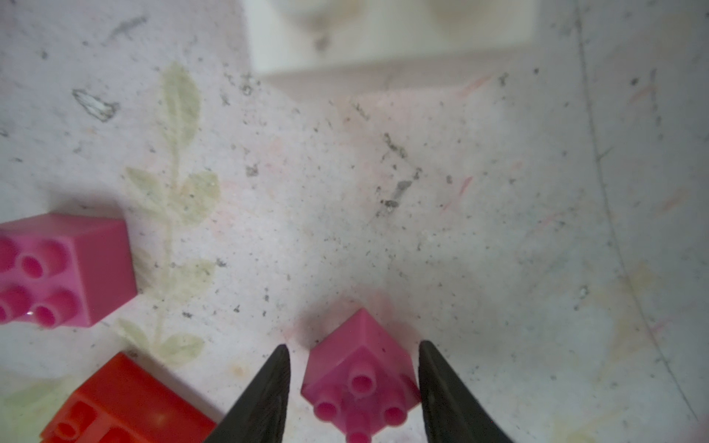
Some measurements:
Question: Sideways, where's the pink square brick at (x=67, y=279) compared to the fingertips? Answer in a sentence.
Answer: I need to move sideways to line up with the pink square brick at (x=67, y=279), and the move is 9.4 centimeters to the left.

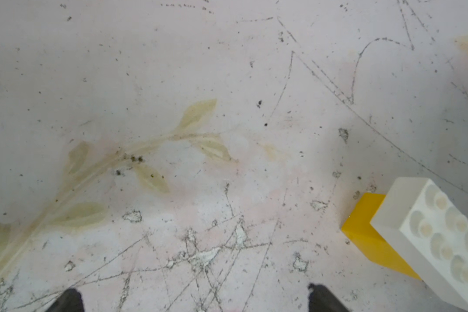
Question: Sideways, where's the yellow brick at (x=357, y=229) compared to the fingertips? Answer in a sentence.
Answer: I need to move sideways to line up with the yellow brick at (x=357, y=229), and the move is 10.3 centimeters to the right.

